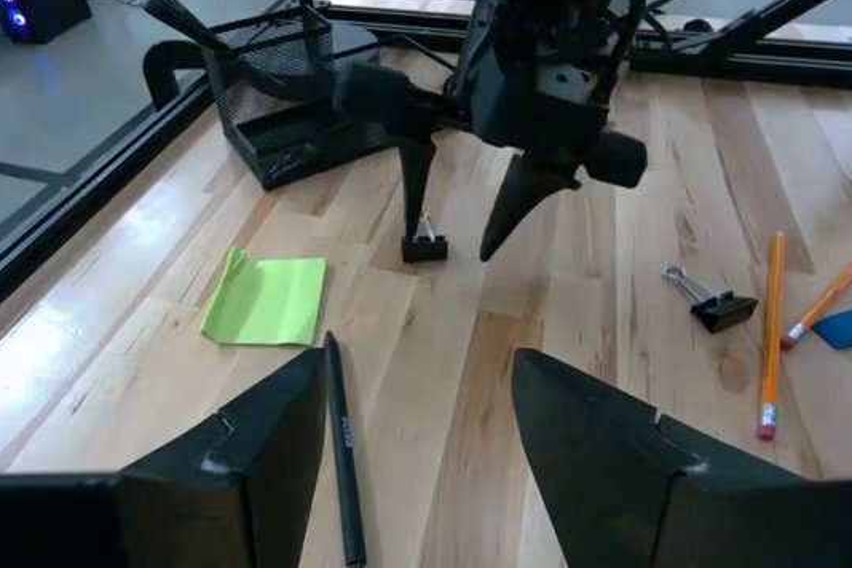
After rotating the photo 90 degrees counterclockwise, is the orange pencil near (820, 303) lower or higher than the black pen near (353, 535)? higher
If the wrist turned the camera away from the orange pencil near (820, 303), would it be turning right or left? left
